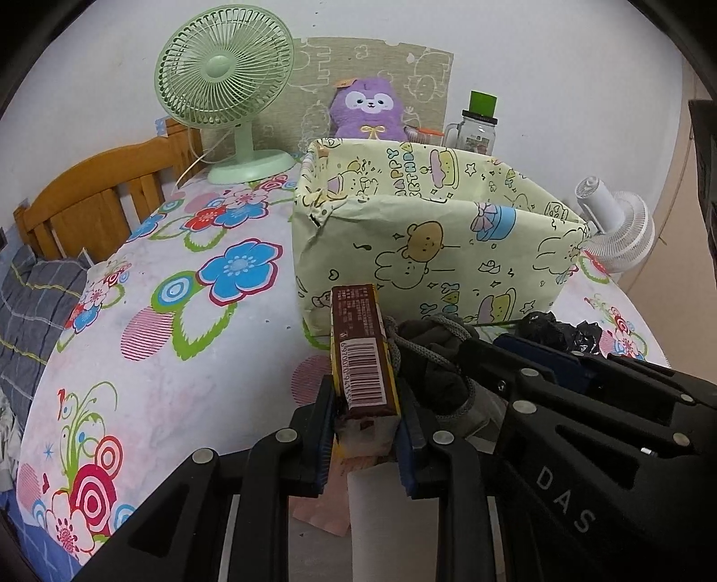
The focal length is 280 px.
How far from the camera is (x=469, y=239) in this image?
5.20 inches

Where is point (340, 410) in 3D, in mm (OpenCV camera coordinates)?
(-7, 33, 91)

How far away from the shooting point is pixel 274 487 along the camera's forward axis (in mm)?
54

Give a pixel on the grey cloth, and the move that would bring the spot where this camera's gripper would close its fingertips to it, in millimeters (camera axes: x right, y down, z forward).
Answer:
(429, 353), offset (32, -16, -7)

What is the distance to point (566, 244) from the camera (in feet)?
0.465

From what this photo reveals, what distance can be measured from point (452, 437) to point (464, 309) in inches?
4.65

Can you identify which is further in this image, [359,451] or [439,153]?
[439,153]

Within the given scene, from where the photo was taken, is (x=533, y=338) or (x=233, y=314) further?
(x=233, y=314)

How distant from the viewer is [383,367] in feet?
0.317

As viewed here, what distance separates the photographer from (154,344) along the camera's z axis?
16.9cm

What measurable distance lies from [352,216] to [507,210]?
0.083 meters

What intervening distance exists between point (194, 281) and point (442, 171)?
0.858 ft

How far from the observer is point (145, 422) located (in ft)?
0.413

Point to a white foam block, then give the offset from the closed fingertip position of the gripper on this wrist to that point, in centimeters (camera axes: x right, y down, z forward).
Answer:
(385, 514), offset (1.2, 6.3, -2.3)

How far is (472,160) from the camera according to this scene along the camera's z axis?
0.775 feet

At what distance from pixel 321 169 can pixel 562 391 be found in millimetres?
235

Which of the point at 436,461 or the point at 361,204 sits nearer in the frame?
the point at 436,461

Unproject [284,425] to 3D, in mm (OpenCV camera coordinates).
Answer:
(-43, 63, 141)

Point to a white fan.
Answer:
(619, 232)

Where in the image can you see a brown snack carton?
(360, 353)

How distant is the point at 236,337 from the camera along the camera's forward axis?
180 mm
